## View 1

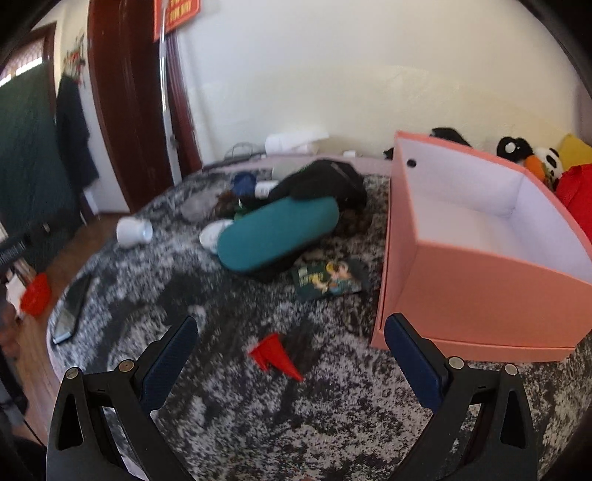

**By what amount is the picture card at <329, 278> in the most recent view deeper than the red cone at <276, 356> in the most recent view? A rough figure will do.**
That's about 6 cm.

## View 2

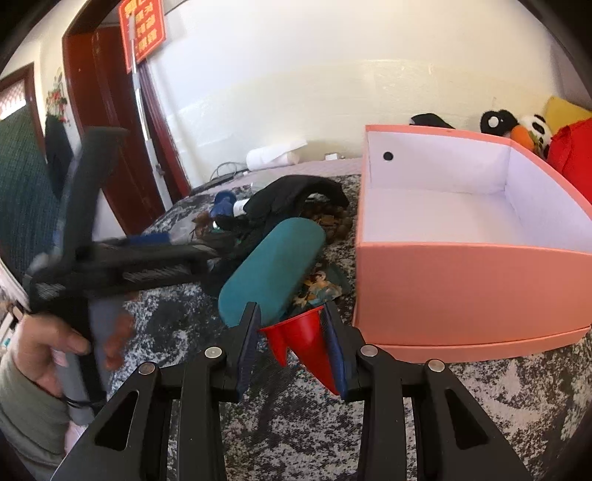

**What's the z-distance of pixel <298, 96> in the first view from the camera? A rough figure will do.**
It's about 61 cm away.

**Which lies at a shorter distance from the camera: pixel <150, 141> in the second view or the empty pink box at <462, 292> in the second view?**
The empty pink box at <462, 292> in the second view is the nearer one.

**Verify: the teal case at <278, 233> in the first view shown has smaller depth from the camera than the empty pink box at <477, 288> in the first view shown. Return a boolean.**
false

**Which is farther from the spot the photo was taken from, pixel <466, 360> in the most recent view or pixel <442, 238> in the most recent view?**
Pixel <442, 238> in the most recent view, by depth.

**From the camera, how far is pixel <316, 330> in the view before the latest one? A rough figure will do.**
About 21 cm.

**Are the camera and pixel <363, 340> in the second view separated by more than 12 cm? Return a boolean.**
false

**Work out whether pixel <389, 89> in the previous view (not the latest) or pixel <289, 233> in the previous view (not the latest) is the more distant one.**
That's pixel <389, 89> in the previous view (not the latest).

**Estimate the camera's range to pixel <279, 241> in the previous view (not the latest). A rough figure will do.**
Maybe 27 cm.

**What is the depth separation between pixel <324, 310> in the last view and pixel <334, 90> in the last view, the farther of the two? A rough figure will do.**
About 43 cm.

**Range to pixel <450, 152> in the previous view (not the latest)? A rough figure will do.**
Pixel <450, 152> in the previous view (not the latest) sits about 30 cm away.

